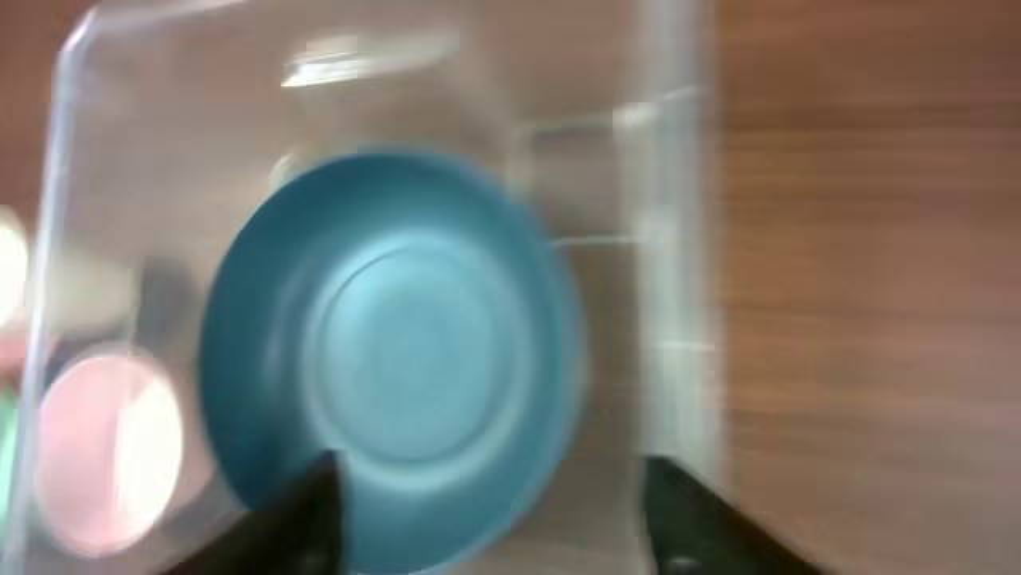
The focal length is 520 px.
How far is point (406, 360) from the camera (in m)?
0.304
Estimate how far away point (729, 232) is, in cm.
28.4
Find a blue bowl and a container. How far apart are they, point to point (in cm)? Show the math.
Blue bowl: pixel (391, 353), depth ≈ 30.6 cm
Container: pixel (217, 93), depth ≈ 38.5 cm
Offset across the image ≈ 23.7 cm
Depth offset = 38.5 − 30.6 = 7.9 cm
Distance = √(offset across the image² + depth offset²) = √(23.7² + 7.9²) = 25.0 cm
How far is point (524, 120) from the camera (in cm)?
32.2
